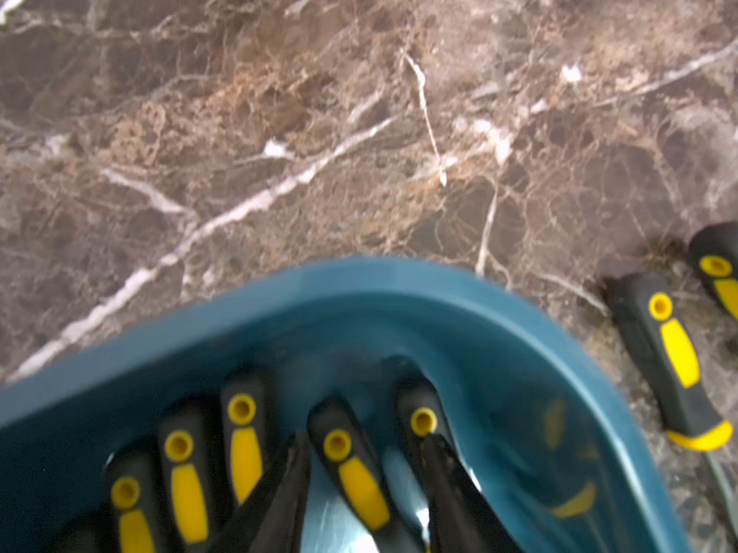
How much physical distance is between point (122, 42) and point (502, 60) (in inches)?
5.94

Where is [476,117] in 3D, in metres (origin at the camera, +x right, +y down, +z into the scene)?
(0.043, -0.060, 0.125)

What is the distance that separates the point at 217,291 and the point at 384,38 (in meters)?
0.115

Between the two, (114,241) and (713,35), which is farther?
(713,35)

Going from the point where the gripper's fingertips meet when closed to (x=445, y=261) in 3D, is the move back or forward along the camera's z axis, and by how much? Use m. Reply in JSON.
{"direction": "forward", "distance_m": 0.025}

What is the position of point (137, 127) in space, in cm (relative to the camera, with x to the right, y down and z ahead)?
(-8.8, -5.3, 11.7)

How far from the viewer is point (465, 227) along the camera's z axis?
0.398 feet

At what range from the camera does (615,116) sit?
5.06 inches

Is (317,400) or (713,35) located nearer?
(317,400)

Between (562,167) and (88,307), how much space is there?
7.39 inches

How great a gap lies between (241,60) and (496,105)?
0.339 ft

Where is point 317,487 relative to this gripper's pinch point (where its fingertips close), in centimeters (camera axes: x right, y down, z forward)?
(-1.6, 1.7, 0.9)

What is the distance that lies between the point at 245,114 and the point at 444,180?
8.1 cm

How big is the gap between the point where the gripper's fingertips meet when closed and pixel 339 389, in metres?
0.020

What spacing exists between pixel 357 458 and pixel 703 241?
143 mm

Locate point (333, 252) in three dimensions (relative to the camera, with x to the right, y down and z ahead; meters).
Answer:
(-0.014, -0.008, 0.118)

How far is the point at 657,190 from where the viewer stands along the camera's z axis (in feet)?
0.418

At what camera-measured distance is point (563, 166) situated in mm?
126

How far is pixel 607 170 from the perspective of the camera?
127mm

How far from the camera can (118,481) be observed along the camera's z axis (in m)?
0.093

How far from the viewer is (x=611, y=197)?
0.413 feet

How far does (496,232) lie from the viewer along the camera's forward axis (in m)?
0.122

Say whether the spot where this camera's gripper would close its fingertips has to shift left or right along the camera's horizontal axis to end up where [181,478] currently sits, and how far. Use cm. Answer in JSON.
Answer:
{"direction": "left", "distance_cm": 5.6}

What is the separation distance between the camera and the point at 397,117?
123 mm
